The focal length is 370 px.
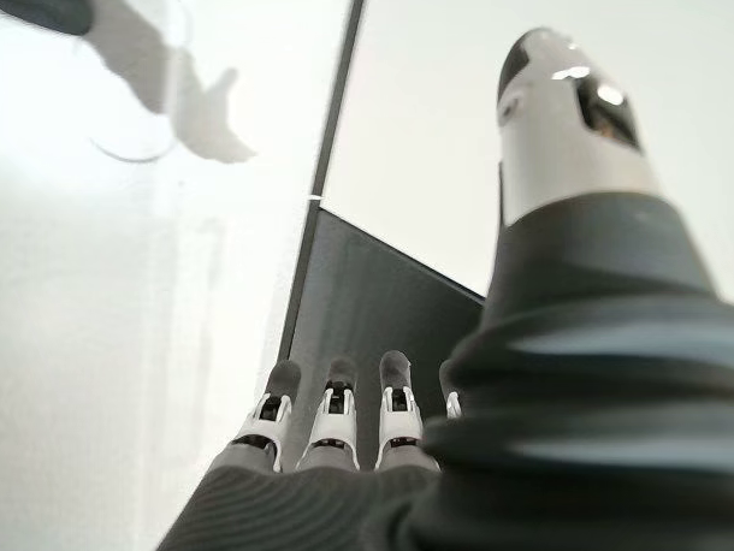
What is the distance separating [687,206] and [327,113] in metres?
0.46

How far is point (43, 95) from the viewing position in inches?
16.75

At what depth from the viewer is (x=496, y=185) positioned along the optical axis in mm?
333

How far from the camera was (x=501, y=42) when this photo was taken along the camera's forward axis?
33.4cm

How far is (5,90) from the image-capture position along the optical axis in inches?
16.14

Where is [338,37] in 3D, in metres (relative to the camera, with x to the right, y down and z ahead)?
(-0.040, -0.333, 0.521)

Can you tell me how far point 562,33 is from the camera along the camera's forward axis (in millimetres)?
292

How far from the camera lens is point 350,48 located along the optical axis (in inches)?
20.09

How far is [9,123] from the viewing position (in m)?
0.42

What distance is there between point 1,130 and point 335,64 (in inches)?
16.41

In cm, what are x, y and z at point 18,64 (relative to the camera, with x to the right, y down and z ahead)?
(-38.8, -23.6, 40.4)

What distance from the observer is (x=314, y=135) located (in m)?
0.56

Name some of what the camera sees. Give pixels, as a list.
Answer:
- dark panel (370, 309)
